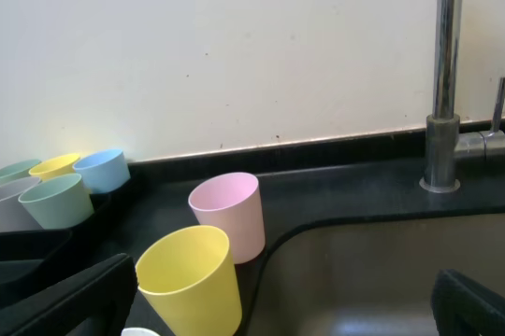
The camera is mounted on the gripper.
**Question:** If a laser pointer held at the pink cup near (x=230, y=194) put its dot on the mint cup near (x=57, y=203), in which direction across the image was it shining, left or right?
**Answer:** left

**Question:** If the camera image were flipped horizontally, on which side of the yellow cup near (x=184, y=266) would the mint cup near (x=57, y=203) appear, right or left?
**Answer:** right

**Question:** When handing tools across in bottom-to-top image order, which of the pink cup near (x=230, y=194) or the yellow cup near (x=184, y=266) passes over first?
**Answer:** the yellow cup

